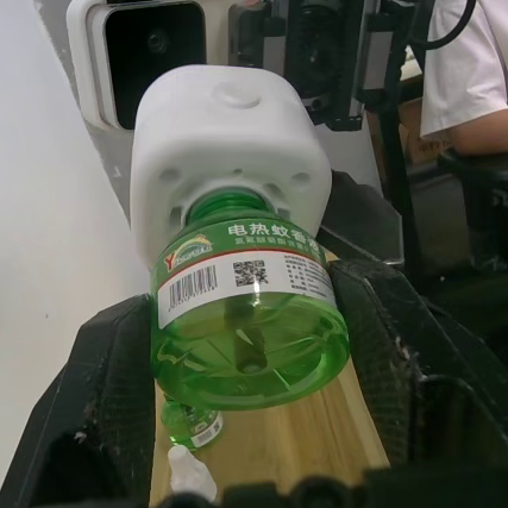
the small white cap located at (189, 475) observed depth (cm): 31.2
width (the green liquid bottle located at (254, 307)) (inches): 1.4
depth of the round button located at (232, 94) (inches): 4.8
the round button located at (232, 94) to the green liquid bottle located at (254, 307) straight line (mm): 62
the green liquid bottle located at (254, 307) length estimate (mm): 51
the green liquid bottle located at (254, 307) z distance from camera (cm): 8.9
